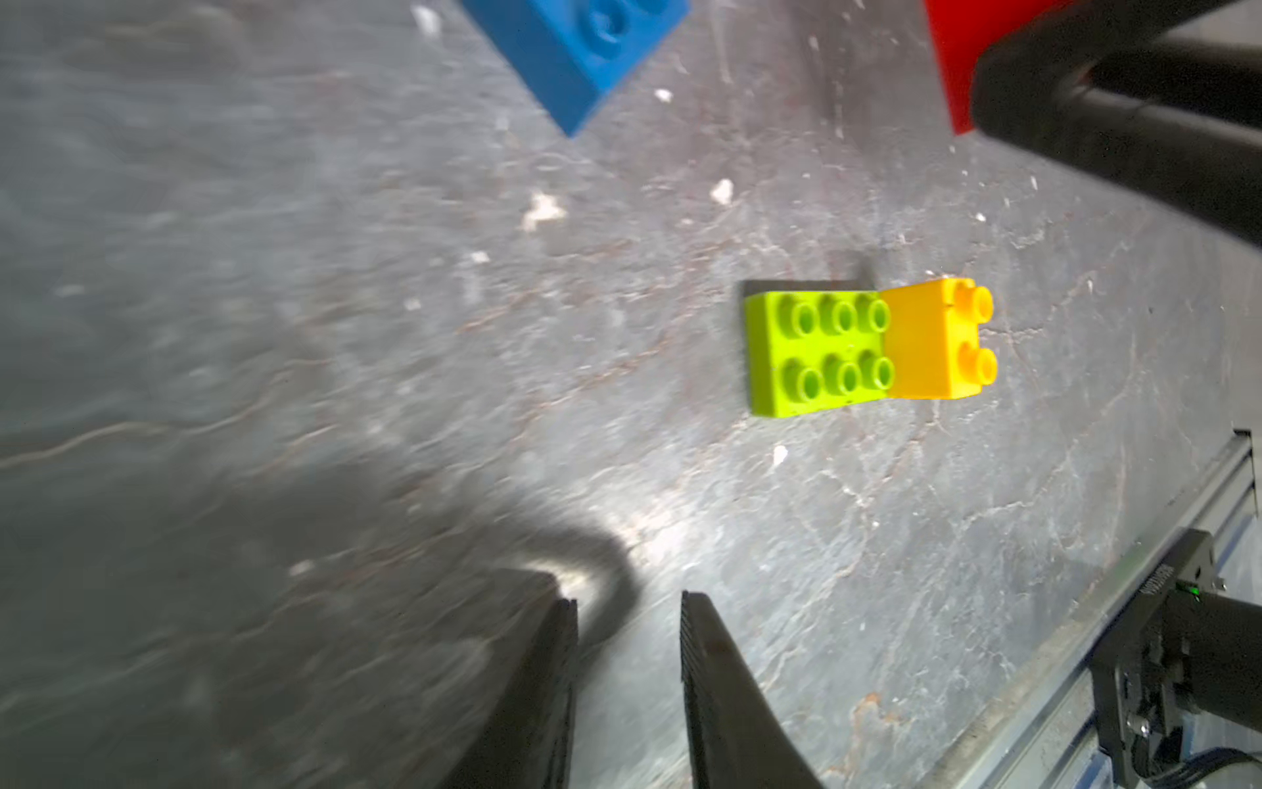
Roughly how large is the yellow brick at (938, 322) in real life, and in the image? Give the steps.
Actual size ≈ 3.1 cm
Endpoints: (936, 281), (944, 398)
Apparent size = √((944 − 936)² + (398 − 281)²) = 117 px
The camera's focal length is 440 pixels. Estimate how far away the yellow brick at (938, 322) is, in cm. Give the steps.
Depth = focal length × actual size / apparent size = 440 × 3.1 / 117 = 11.7 cm
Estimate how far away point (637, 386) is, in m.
0.106
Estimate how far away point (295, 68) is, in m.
0.076
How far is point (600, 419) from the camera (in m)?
0.102
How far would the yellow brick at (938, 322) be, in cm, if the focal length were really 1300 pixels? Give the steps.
Depth = focal length × actual size / apparent size = 1300 × 3.1 / 117 = 34.4 cm
